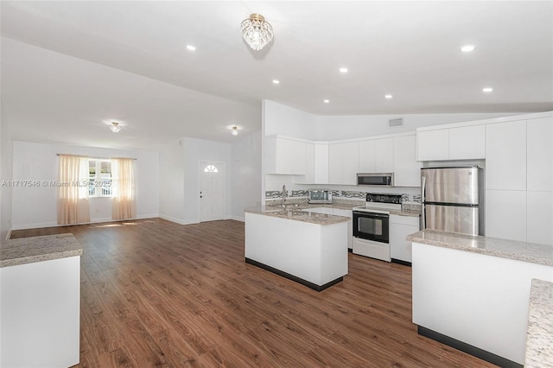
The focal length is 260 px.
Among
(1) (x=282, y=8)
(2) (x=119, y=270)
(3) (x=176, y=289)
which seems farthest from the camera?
(2) (x=119, y=270)

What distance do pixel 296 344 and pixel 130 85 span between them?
4.98 metres

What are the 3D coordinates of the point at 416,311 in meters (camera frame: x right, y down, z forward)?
(1.29, 1.18, 2.36)

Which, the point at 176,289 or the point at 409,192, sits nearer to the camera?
the point at 176,289

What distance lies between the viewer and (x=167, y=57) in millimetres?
3279

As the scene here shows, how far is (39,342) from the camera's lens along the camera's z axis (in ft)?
5.98

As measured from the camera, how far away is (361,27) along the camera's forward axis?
221 cm

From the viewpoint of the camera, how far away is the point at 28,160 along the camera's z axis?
7500 mm

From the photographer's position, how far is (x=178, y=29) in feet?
8.21

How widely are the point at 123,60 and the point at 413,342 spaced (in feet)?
15.6

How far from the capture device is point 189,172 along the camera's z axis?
27.3 ft

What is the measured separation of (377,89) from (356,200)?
2.56 metres

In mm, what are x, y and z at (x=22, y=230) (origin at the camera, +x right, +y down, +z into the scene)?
(-7376, 1344, 7426)

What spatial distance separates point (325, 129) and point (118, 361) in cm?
543

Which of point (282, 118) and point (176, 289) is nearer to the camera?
point (176, 289)

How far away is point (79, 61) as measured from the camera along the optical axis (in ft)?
12.7

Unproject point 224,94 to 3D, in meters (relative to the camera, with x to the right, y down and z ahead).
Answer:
(-1.02, -1.74, 4.97)

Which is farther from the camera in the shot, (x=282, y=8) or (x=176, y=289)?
(x=176, y=289)

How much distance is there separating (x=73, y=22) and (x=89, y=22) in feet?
0.62

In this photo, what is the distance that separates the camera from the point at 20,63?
377cm

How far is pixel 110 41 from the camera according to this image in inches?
116

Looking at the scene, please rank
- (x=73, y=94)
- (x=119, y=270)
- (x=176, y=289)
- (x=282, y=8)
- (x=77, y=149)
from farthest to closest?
(x=77, y=149), (x=73, y=94), (x=119, y=270), (x=176, y=289), (x=282, y=8)

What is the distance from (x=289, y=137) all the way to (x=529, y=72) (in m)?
3.36
